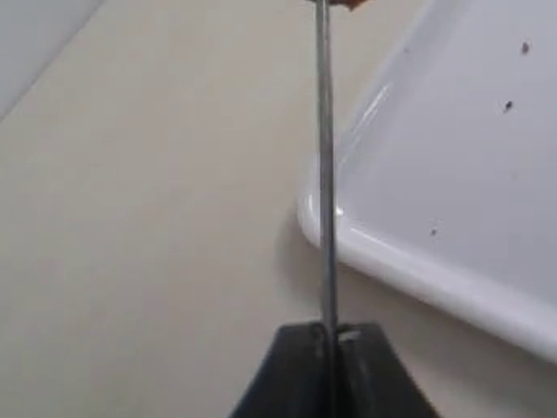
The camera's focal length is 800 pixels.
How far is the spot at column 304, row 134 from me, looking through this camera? 0.354m.
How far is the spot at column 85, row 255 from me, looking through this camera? 0.375m.
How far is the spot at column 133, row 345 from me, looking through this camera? 0.333m.
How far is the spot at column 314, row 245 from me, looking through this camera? 0.317m.
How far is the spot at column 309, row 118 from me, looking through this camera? 0.358m.
